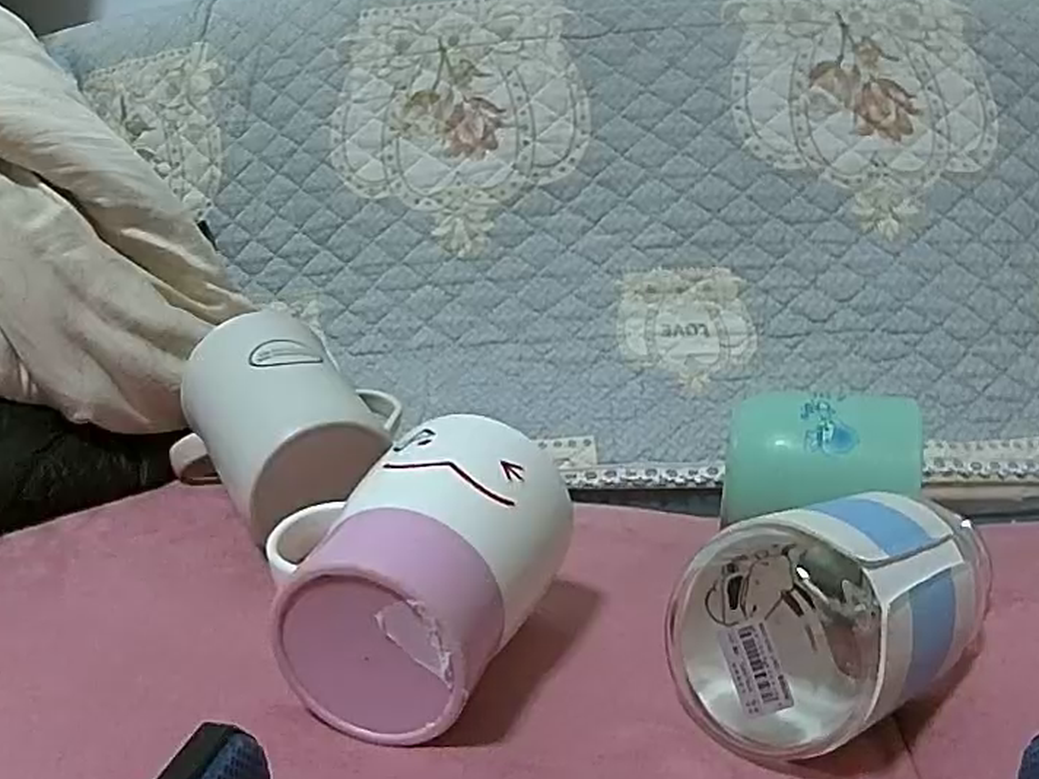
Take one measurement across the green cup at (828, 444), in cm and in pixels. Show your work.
Physical size ≈ 9.1 cm
Endpoints: (726, 461), (922, 430)
Size in pixels = √((922 - 726)² + (461 - 430)²) = 198 px
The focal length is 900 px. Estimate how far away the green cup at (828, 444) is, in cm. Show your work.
Depth = focal length · physical size / size in pixels = 900 · 9.1 / 198 = 41.4 cm
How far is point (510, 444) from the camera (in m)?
0.314
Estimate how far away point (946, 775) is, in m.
0.278
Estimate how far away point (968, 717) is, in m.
0.300
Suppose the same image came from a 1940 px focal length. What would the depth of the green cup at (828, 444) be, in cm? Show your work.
Depth = focal length · physical size / size in pixels = 1940 · 9.1 / 198 = 89.2 cm
